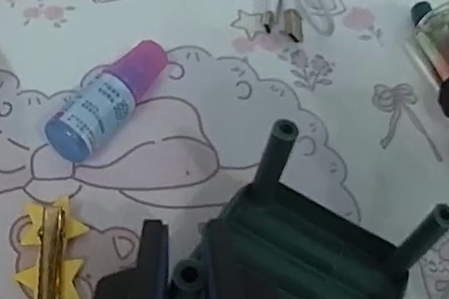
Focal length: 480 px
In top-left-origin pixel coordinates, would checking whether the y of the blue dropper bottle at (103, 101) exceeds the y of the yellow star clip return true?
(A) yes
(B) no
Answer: (B)
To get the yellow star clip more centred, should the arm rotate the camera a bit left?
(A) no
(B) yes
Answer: (B)
